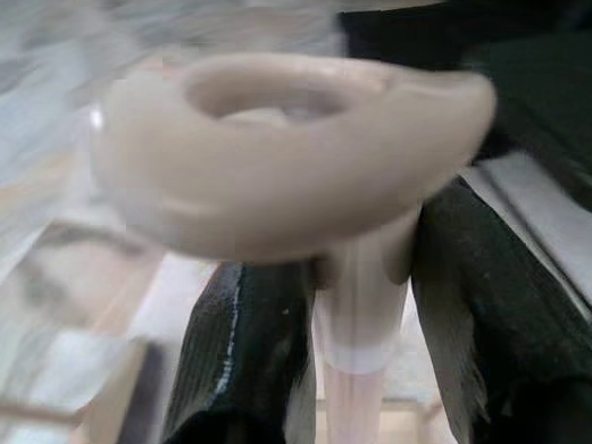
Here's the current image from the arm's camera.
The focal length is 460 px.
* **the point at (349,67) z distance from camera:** 73 mm
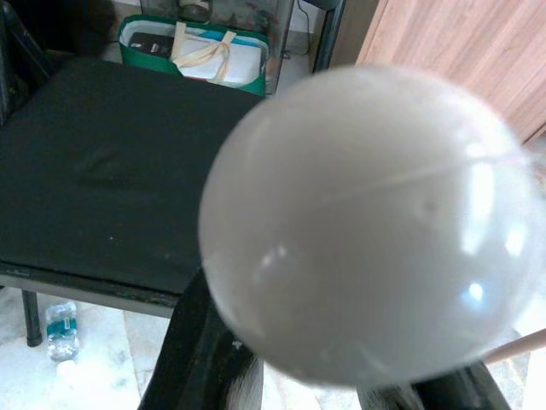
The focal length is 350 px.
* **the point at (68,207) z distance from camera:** 403 mm
